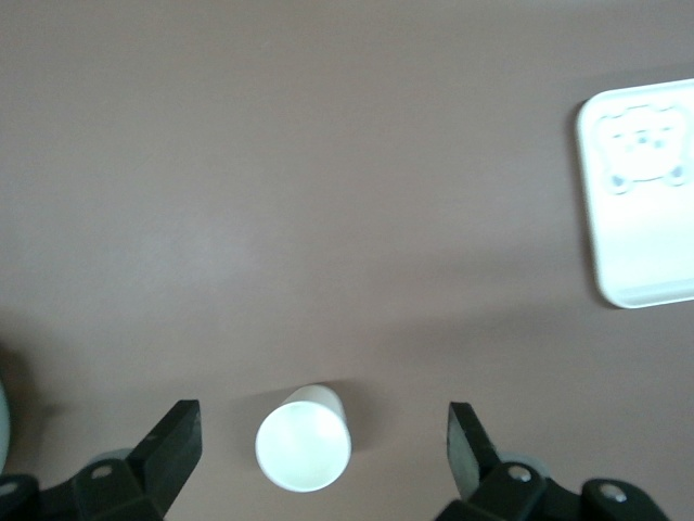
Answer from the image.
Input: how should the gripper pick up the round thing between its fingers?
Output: squeeze gently from both sides
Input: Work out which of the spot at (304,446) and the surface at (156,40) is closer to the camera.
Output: The spot at (304,446) sits closer.
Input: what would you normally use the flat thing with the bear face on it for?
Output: it's normally used for holding or serving small items or food.
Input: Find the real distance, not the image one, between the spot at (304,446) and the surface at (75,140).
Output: About 0.378 m, straight-line.
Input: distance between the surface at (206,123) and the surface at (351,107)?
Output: Around 0.149 m, point to point.
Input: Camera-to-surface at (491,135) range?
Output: 0.432 m, roughly.
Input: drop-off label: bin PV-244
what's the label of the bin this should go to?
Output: PV-244
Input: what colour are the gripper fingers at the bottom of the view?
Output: black
